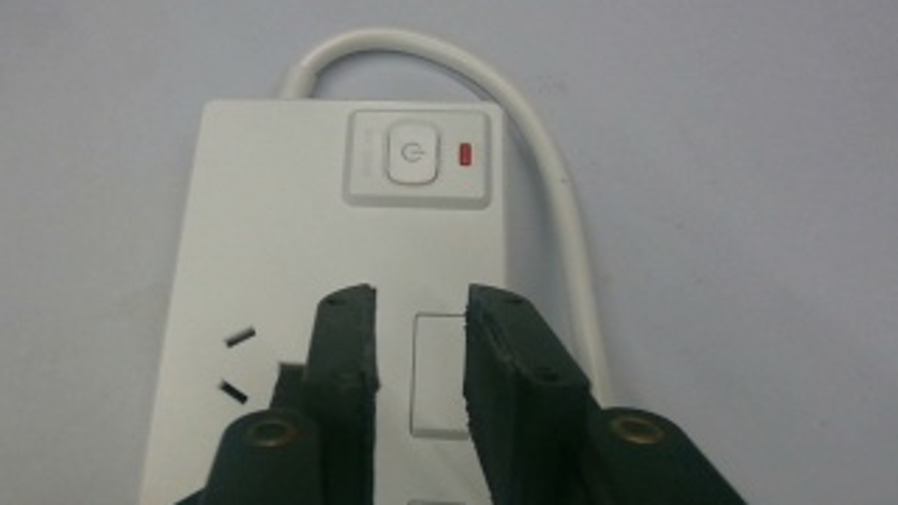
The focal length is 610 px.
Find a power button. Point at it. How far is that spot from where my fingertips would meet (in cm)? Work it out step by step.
Where the fingertips would meet: at (414, 335), depth ≈ 11.2 cm
Power button: at (413, 158), depth ≈ 15.9 cm
Ahead = object depth − fingertip depth = 15.9 − 11.2 = 4.7 cm
Right of the fingertips ≈ 0.3 cm
Down from the fingertips ≈ -4.3 cm
Distance = √(ahead² + right² + down²) = √(4.7² + 0.3² + (-4.3)²) = 6.4 cm
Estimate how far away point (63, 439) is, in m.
0.17
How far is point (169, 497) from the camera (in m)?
0.14
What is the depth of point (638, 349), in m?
0.17
